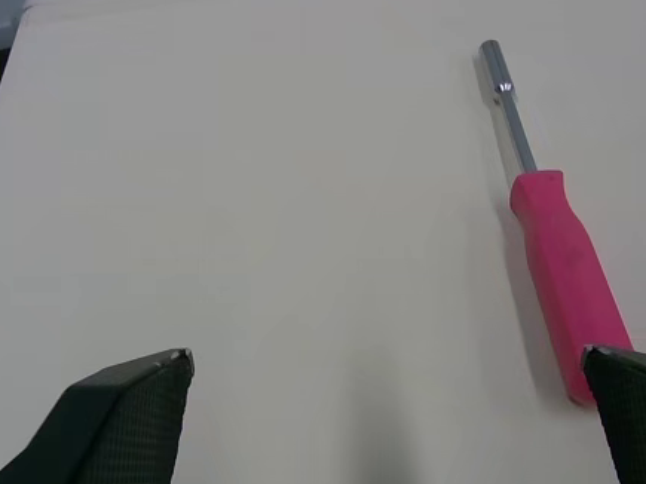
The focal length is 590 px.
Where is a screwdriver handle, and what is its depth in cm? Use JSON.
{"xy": [581, 315], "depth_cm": 17.3}
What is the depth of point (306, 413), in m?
0.19
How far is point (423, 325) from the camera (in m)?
0.20
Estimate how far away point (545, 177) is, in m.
0.20
